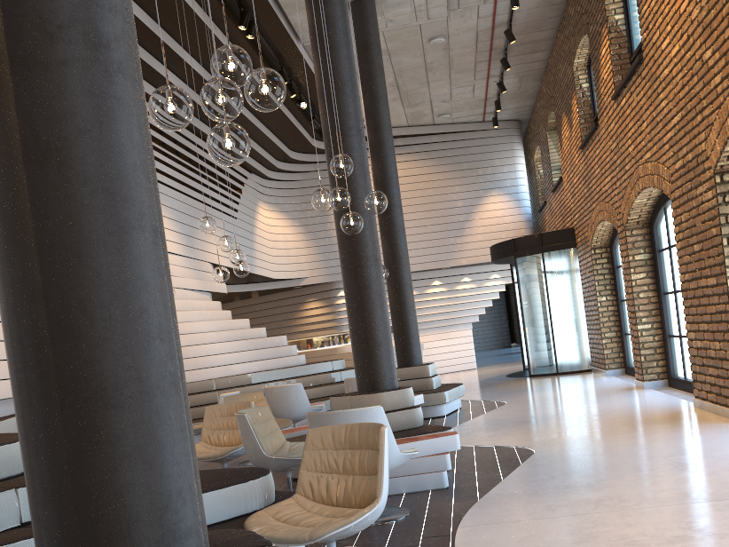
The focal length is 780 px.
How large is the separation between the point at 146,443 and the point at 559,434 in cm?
647

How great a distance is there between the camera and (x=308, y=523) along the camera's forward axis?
3597mm

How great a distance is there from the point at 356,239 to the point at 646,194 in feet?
15.0

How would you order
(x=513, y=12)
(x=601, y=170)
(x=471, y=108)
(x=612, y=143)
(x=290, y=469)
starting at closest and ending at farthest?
1. (x=290, y=469)
2. (x=612, y=143)
3. (x=601, y=170)
4. (x=513, y=12)
5. (x=471, y=108)

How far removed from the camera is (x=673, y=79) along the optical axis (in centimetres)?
793

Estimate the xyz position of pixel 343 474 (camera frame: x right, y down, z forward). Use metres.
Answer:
(-0.11, 1.02, 3.88)

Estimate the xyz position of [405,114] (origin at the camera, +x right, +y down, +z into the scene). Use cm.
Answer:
(95, -358, 1841)

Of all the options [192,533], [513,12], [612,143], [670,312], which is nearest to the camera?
[192,533]

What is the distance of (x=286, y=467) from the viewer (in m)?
5.77

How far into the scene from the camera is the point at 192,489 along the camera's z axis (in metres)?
1.73

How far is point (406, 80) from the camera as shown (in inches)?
630

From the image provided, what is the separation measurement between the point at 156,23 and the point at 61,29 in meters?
9.95

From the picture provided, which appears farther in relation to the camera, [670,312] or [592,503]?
[670,312]

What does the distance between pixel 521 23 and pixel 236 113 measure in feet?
38.5

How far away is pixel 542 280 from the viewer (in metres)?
15.2

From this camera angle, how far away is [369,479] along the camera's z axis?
3.72m

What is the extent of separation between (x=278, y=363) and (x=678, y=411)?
258 inches

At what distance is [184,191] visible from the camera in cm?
1311

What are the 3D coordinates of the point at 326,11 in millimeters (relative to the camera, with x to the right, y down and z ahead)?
(-327, -2260, 7152)

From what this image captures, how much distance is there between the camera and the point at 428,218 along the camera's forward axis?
64.4ft

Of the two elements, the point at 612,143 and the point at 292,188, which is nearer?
the point at 612,143

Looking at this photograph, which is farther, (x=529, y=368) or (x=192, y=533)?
(x=529, y=368)

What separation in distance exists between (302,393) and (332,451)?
581 cm
